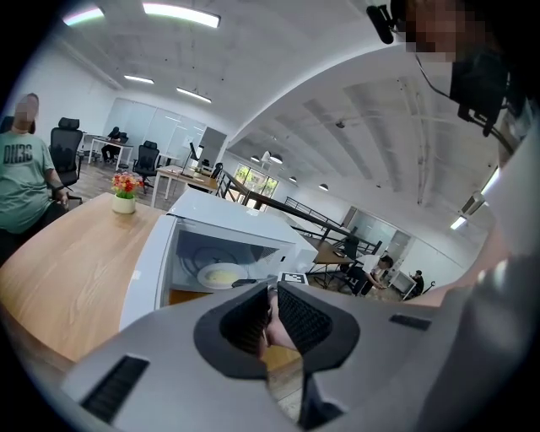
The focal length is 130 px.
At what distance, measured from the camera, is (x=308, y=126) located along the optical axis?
3282mm

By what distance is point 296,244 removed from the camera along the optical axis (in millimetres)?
395

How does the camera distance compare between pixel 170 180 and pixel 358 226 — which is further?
pixel 358 226

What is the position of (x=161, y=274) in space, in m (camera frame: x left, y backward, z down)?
(0.120, -0.106, 0.062)

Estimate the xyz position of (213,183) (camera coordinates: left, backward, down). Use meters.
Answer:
(1.064, -2.146, -0.627)

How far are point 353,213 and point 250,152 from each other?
5.70 m

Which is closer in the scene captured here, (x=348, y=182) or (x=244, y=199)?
(x=244, y=199)

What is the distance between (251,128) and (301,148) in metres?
2.98

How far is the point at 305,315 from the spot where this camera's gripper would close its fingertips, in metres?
0.04

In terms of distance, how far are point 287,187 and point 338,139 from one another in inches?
123.02

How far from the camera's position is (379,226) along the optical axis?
4.77 m

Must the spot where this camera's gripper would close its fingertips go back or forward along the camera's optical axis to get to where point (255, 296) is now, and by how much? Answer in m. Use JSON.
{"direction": "back", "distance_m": 0.026}

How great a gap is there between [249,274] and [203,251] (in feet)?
0.65

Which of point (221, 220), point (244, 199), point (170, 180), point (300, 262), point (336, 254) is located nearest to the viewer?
point (221, 220)

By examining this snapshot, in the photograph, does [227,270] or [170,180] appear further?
[170,180]

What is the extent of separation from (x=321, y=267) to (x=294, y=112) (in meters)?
3.98

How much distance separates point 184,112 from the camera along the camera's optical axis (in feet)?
10.36

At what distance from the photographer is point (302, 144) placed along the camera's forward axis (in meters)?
4.49

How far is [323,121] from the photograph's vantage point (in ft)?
9.28

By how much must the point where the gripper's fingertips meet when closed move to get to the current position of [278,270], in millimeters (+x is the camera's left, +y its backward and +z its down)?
(-14, -307, 127)

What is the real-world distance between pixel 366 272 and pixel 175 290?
2.54 meters

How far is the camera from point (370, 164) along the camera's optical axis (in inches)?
137.94

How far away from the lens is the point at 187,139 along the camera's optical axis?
3.69 metres

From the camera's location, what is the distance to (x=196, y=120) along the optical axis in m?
3.52

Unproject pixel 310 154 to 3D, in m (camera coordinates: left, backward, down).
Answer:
(-1.659, -5.052, -2.742)

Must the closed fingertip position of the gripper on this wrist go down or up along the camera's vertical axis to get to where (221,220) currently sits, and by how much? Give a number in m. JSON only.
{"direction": "up", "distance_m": 0.047}

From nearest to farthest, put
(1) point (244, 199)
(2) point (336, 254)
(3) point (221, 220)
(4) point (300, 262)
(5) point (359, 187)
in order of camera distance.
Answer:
1. (3) point (221, 220)
2. (4) point (300, 262)
3. (1) point (244, 199)
4. (2) point (336, 254)
5. (5) point (359, 187)
